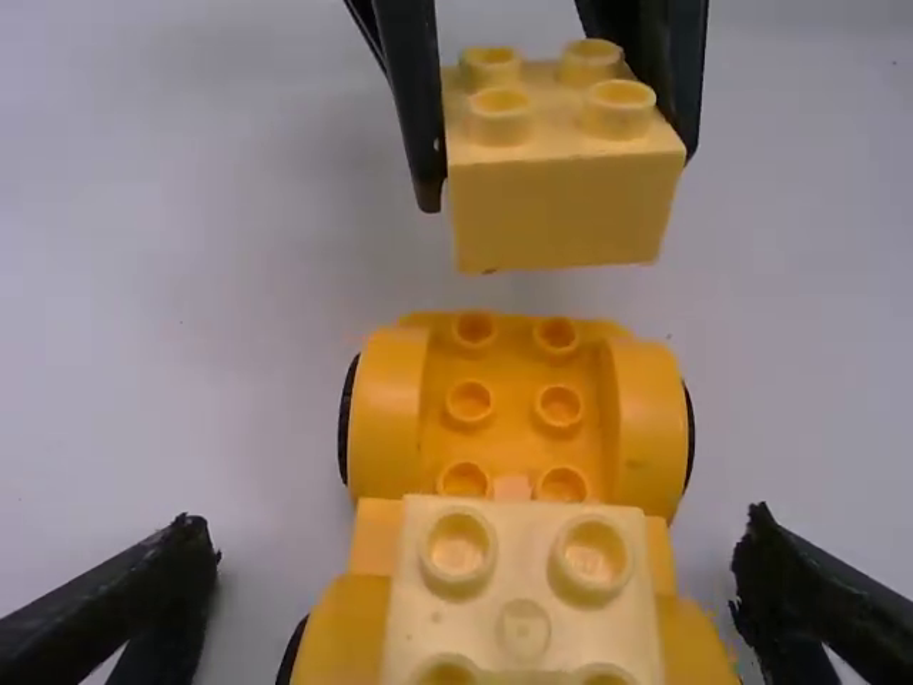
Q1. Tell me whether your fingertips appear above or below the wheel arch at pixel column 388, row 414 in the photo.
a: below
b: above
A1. a

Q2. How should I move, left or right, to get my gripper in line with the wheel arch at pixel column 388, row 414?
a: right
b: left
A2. b

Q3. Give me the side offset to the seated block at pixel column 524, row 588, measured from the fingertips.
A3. 6 mm to the right

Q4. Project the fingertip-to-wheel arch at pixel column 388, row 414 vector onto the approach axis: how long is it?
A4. 7 mm

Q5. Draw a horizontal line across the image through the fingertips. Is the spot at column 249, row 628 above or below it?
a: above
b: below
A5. b

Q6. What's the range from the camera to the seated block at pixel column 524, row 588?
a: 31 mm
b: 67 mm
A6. b

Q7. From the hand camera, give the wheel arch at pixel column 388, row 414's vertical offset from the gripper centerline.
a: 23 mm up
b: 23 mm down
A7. a

